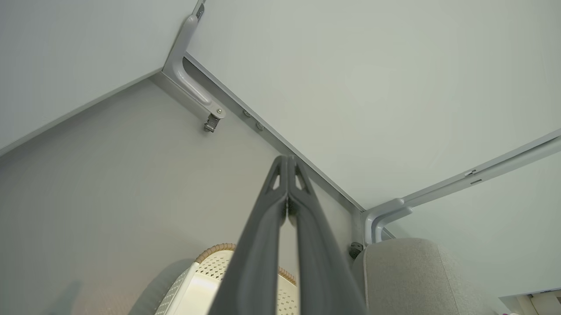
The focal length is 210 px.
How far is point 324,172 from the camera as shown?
2.938 feet

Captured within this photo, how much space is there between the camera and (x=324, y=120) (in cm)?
74.9

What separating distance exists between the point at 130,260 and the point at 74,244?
9.9 centimetres

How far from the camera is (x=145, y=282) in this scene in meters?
0.407

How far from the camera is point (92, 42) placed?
31.9 cm

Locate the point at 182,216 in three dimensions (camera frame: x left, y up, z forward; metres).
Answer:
(0.243, -0.124, 0.522)

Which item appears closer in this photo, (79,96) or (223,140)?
(79,96)

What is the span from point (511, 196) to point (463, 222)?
0.664 ft

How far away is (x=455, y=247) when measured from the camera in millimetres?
982

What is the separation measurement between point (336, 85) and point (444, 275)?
61.4 centimetres

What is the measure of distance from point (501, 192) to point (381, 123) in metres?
0.538

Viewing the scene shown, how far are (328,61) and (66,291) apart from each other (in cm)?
78.4

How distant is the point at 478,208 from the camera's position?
81.7 centimetres

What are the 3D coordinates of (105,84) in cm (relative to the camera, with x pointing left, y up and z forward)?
(36.6, 17.1, 42.5)

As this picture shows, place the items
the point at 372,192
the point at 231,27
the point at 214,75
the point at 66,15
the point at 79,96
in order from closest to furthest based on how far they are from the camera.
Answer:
the point at 66,15, the point at 79,96, the point at 231,27, the point at 214,75, the point at 372,192

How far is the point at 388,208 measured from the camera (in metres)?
0.915

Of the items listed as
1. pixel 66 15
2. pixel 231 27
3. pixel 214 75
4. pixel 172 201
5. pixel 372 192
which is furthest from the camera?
pixel 372 192

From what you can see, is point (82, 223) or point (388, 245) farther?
point (388, 245)

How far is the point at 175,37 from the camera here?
21.54 inches

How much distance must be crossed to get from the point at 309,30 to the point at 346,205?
77.6cm

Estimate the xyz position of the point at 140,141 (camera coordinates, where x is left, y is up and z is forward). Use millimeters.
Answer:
(368, 65, 544)

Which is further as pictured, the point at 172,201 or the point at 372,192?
the point at 372,192

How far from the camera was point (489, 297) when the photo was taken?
21.97 inches
